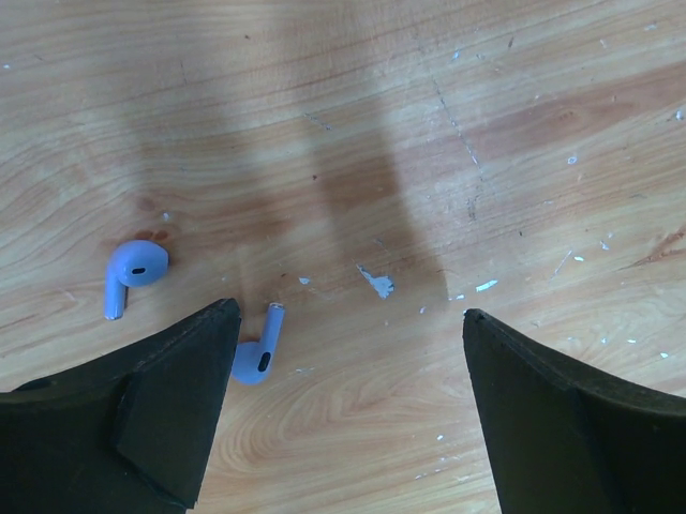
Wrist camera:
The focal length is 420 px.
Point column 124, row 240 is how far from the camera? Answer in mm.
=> 138
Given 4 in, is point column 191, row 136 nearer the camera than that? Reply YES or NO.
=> NO.
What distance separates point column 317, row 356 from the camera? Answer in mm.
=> 166
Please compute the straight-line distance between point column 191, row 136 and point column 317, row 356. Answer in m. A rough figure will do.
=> 0.09
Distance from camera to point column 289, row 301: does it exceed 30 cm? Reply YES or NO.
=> NO.
